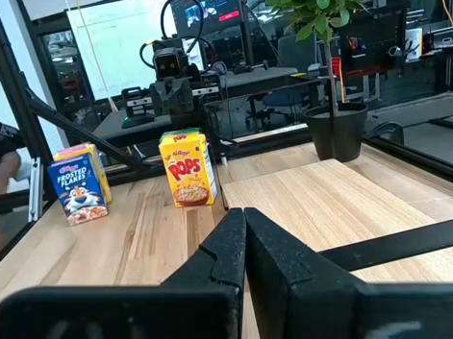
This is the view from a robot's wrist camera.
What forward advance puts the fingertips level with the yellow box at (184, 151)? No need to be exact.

41 cm

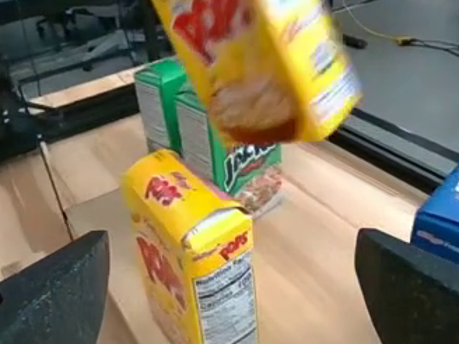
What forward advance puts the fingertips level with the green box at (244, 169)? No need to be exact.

25 cm

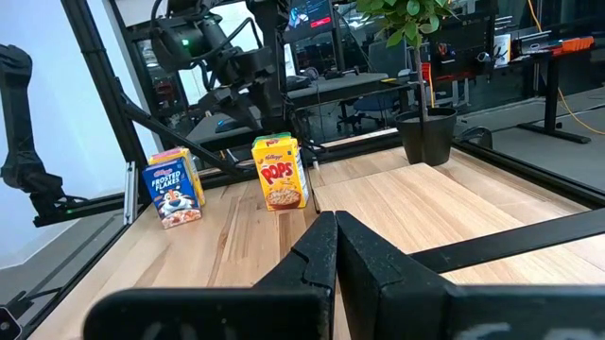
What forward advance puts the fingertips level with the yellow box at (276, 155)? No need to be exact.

41 cm

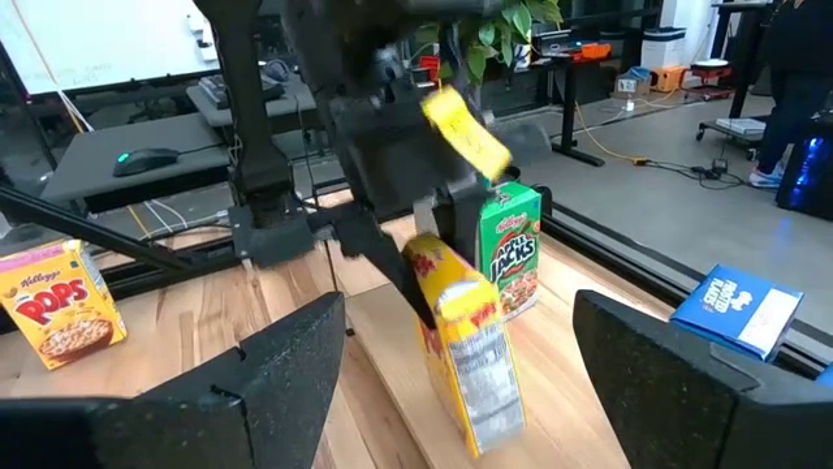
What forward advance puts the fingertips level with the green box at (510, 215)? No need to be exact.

25 cm

